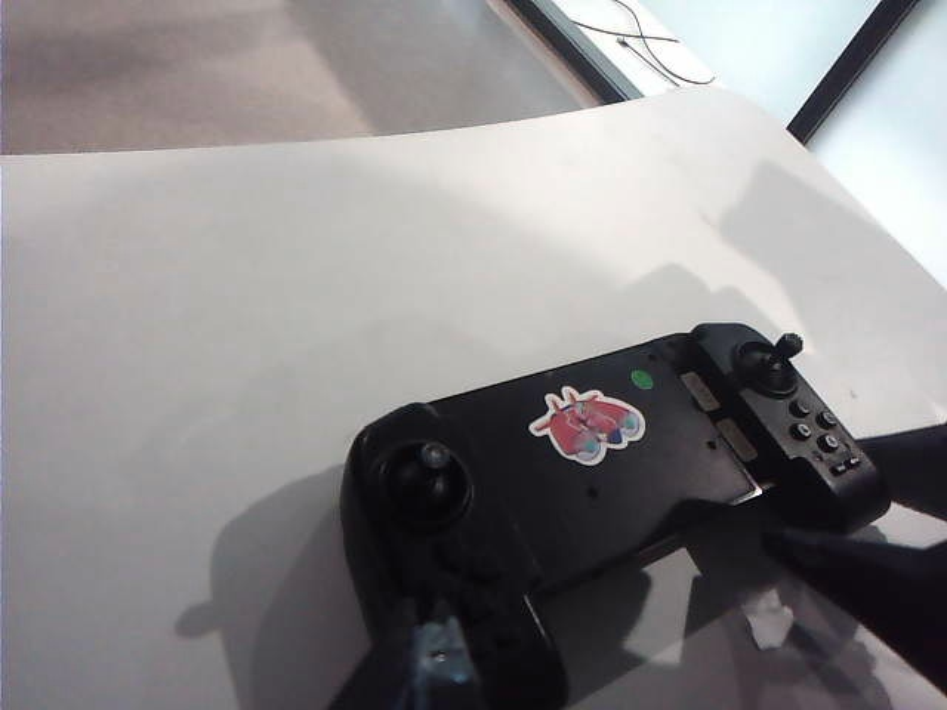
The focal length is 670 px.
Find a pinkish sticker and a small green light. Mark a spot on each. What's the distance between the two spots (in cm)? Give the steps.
Pinkish sticker: at (589, 422), depth: about 26.8 cm
Small green light: at (642, 377), depth: about 29.3 cm
Offset across the image: about 3.2 cm
Depth offset = 29.3 - 26.8 = 2.5 cm
Total distance = sqrt(offset across the image^2 + depth offset^2) = sqrt(3.2^2 + 2.5^2) = 4.1 cm
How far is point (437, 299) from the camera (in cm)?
32.1
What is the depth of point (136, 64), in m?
1.368
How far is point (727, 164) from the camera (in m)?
0.475
